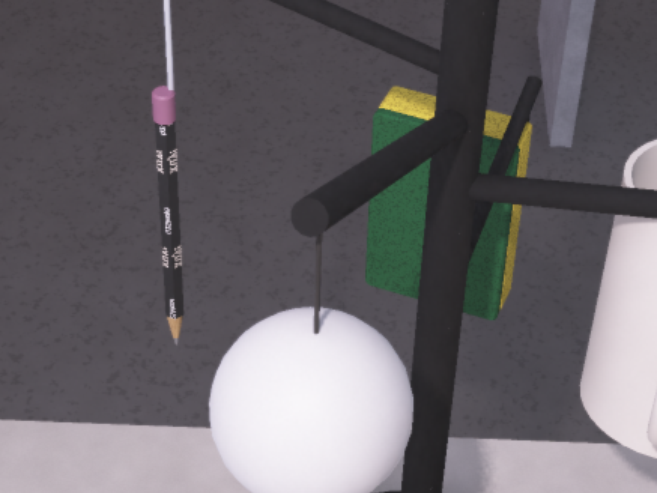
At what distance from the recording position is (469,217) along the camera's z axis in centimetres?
63.6

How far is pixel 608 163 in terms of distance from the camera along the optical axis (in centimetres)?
242.8

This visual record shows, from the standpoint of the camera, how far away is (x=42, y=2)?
2.71 m

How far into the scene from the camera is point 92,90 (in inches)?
99.35

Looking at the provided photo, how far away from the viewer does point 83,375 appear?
2.06m

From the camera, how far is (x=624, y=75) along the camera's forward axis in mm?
2603

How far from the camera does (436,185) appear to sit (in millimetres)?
626
